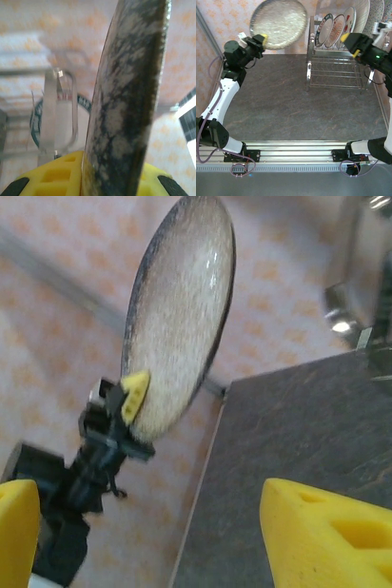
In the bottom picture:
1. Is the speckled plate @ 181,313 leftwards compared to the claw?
No
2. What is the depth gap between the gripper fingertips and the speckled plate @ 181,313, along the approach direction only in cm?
31.2
